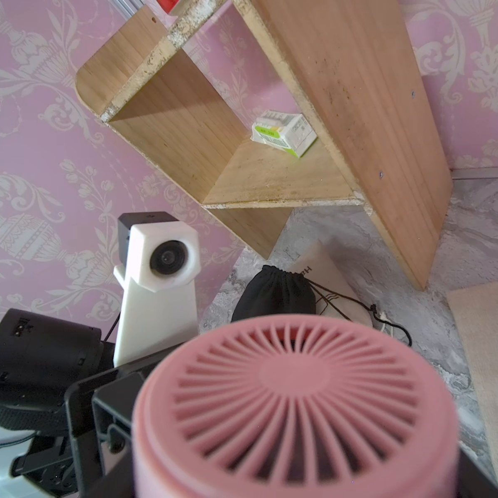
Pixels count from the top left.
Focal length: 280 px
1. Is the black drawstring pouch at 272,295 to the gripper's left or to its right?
Left
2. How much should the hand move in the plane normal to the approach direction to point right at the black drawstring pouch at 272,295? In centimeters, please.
Left 2.9 centimeters / down 16.6 centimeters
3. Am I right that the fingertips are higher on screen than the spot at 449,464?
Yes
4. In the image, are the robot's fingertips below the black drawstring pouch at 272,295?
Yes
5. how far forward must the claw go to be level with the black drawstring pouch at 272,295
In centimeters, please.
Approx. 28.4 centimeters
